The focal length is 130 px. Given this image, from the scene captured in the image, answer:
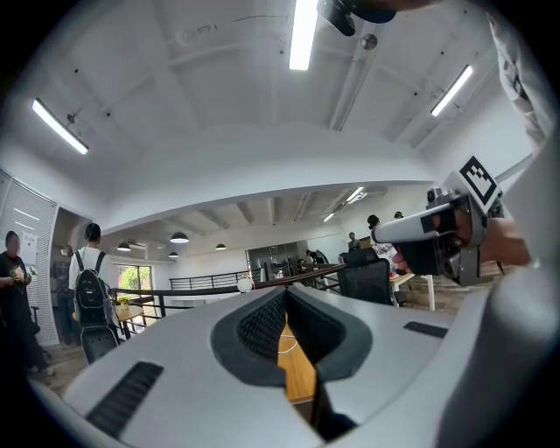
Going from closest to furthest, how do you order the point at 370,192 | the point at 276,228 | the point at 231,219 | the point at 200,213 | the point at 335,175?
the point at 335,175
the point at 370,192
the point at 200,213
the point at 231,219
the point at 276,228

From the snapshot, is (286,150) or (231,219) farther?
(231,219)

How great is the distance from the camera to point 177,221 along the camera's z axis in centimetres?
488.7

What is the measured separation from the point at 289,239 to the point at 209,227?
4.47 metres

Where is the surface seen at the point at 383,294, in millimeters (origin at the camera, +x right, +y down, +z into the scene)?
(1069, 741, 1079)

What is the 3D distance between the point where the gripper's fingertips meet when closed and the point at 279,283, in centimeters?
157.7

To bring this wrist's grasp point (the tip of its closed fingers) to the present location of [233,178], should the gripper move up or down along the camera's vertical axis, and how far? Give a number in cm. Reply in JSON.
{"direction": "up", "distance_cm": 72.1}

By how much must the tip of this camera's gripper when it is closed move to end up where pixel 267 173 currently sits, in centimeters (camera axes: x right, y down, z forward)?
(-21.7, -80.1, 178.4)

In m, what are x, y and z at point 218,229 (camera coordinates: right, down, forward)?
(-3.582, 0.344, 7.089)

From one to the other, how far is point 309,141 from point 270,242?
6013 mm

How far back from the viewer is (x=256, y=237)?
24.546 feet

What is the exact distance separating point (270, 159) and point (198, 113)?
168.9cm

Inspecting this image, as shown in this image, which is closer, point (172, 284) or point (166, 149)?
point (166, 149)

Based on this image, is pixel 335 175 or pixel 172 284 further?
pixel 172 284

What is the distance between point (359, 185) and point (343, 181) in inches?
15.02

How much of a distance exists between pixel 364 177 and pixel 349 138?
0.96 meters

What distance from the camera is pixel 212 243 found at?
7.21m

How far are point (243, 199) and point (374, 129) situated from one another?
336.8 cm

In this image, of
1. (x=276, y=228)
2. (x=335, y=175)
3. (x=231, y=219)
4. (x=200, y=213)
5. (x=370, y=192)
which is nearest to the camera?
(x=335, y=175)

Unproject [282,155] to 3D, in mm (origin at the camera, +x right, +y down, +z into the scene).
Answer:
(14, -1114, 2007)

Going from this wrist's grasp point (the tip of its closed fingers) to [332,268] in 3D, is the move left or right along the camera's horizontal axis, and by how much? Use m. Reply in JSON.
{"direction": "right", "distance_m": 0.681}

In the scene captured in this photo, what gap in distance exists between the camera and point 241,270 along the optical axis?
23.264 feet

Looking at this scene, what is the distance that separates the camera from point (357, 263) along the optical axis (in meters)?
1.32

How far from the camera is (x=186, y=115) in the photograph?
170.4 cm

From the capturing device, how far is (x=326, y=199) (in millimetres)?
5881

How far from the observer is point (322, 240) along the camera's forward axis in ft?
25.07

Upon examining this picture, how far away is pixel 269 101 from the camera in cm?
182.1
